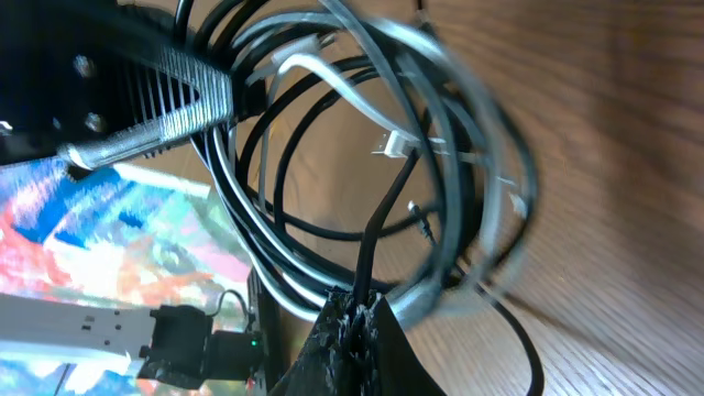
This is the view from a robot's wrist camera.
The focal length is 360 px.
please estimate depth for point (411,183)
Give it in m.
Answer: 0.327 meters.
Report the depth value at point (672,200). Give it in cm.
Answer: 15.2 centimeters.
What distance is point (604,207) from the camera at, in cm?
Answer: 17.6 centimeters.
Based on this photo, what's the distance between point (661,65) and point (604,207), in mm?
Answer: 73 millimeters.
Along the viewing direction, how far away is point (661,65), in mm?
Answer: 170 millimeters.
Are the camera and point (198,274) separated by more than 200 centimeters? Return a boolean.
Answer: False
